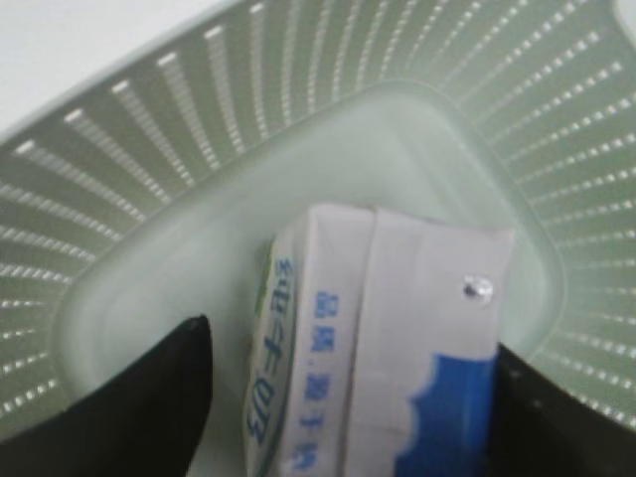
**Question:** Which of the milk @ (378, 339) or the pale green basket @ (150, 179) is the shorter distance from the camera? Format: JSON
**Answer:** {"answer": "milk"}

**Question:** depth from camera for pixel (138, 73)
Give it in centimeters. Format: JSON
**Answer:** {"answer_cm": 10.7}

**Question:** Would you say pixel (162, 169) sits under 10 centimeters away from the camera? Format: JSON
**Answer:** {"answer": false}

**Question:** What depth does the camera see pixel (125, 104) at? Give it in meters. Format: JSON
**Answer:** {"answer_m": 0.115}

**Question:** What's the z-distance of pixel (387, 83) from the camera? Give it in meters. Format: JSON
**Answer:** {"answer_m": 0.200}

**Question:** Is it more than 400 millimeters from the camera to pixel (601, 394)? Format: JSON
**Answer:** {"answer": false}

